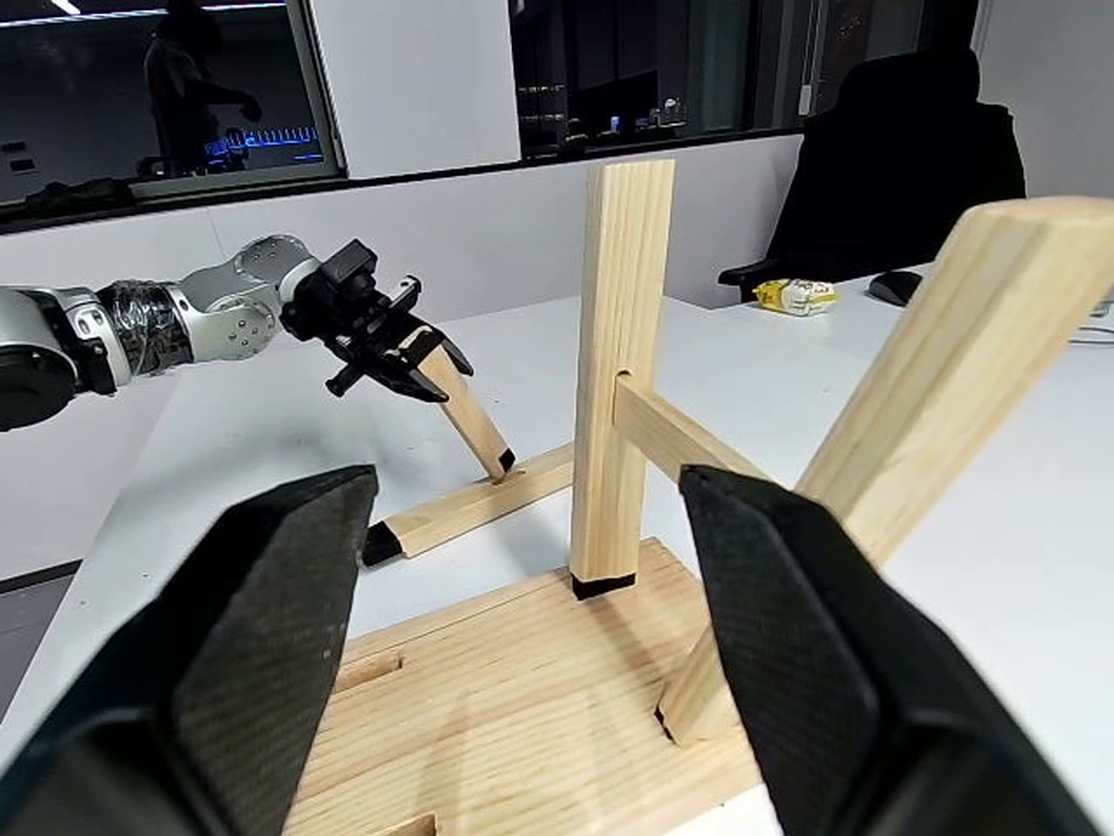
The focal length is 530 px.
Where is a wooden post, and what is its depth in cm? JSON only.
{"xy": [632, 192], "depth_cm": 23.4}
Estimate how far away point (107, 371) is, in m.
0.345
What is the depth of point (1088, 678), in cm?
24.6
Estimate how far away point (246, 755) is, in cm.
6.2
